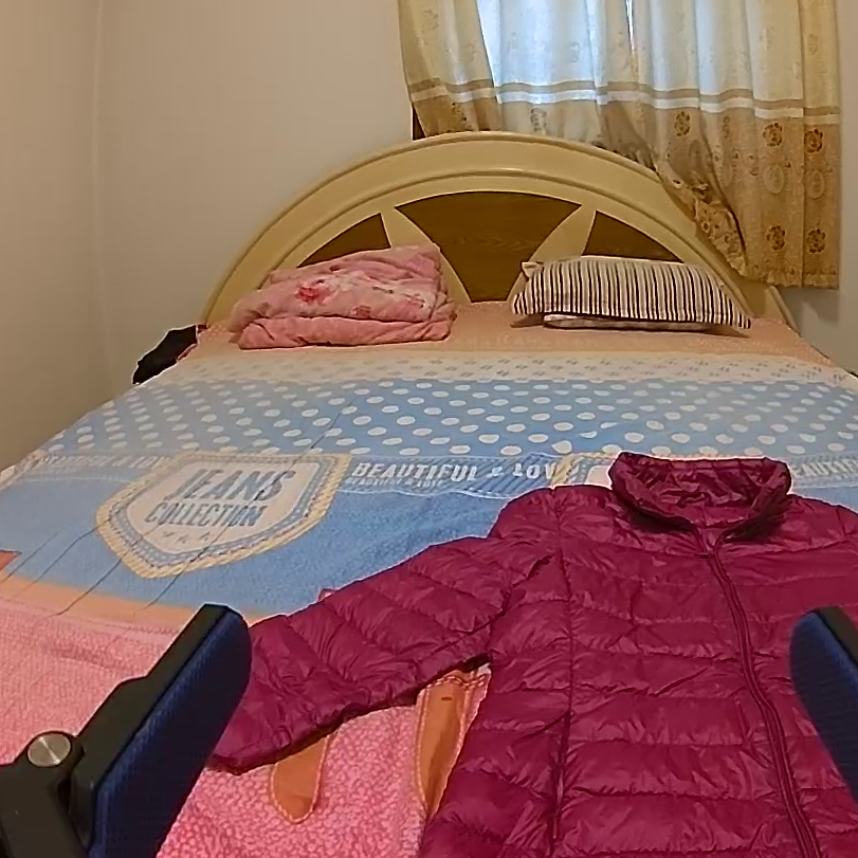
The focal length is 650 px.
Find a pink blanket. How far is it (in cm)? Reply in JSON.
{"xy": [390, 292], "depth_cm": 159.8}
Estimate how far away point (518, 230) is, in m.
1.92
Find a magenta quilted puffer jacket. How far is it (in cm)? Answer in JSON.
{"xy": [649, 832], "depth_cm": 32.7}
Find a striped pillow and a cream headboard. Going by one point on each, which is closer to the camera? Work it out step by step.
Striped pillow: at (631, 292), depth ≈ 167.7 cm
Cream headboard: at (501, 201), depth ≈ 189.5 cm
Depths: 167.7 < 189.5
Answer: striped pillow
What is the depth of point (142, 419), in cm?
105.1
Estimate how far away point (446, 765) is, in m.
0.40
